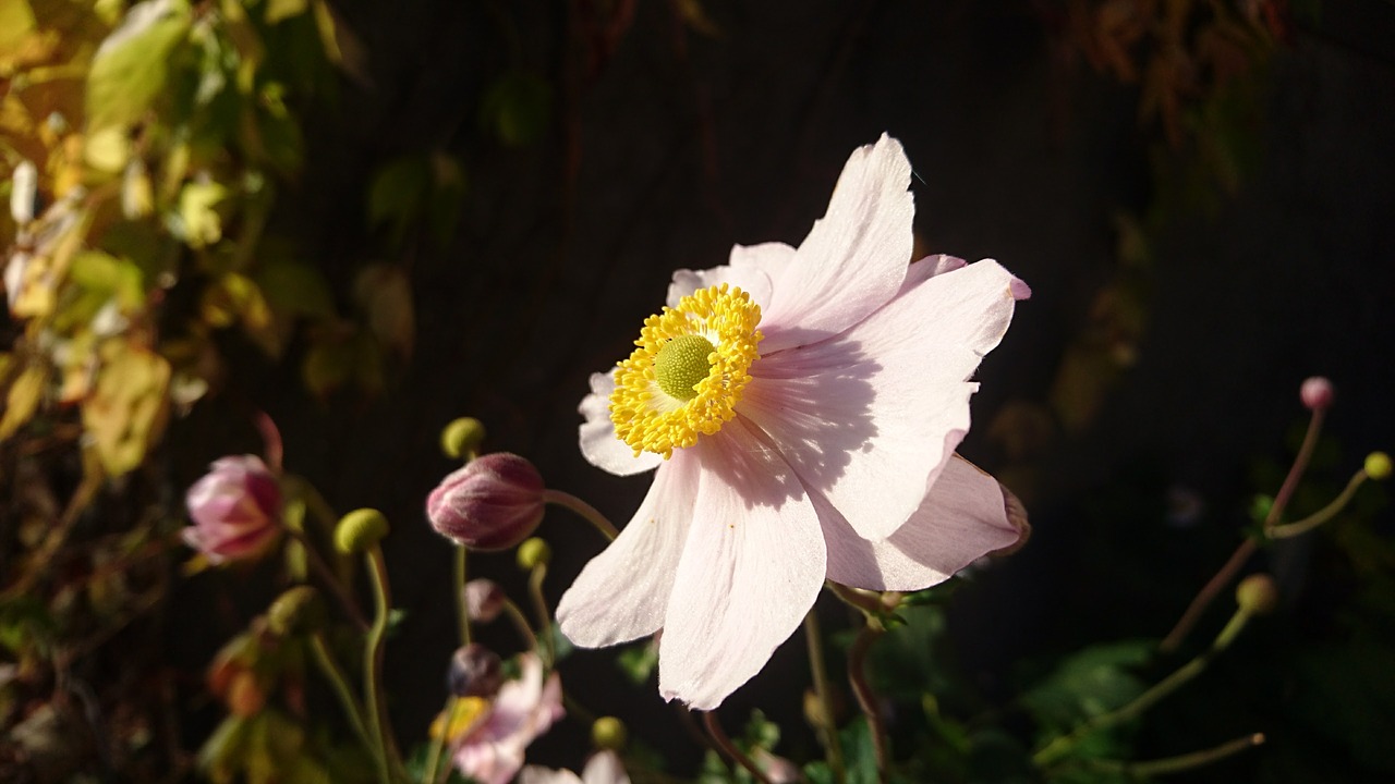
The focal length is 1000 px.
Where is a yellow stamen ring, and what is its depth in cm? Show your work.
Pixel: (680, 372)
Opposite edges: (631, 446), (743, 292)
Span in the image = √((743 − 631)² + (446 − 292)²) = 190 px
Real span ≈ 2.2 cm
Distance = focal length × real span ÷ span in the image = 1000 × 2.2 ÷ 190 = 11.6 cm
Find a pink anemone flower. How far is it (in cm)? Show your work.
Pixel: (796, 437)
Opposite edges: (662, 693), (908, 164)
Span in the image = √((908 − 662)² + (693 − 164)²) = 583 px
Real span ≈ 6.4 cm
Distance = focal length × real span ÷ span in the image = 1000 × 6.4 ÷ 583 = 11.0 cm
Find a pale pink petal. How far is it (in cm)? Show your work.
Pixel: (737, 570)
Opposite edges: (706, 709), (767, 446)
Span in the image = √((767 − 706)² + (709 − 446)²) = 270 px
Real span ≈ 2.9 cm
Distance = focal length × real span ÷ span in the image = 1000 × 2.9 ÷ 270 = 10.7 cm
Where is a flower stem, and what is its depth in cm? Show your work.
Pixel: (377, 659)
Opposite edges: (374, 547), (385, 782)
Span in the image = √((385 − 374)² + (782 − 547)²) = 235 px
Real span ≈ 3.2 cm
Distance = focal length × real span ÷ span in the image = 1000 × 3.2 ÷ 235 = 13.6 cm
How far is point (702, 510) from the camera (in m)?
0.11
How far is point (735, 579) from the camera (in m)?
0.11
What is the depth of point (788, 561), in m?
0.10
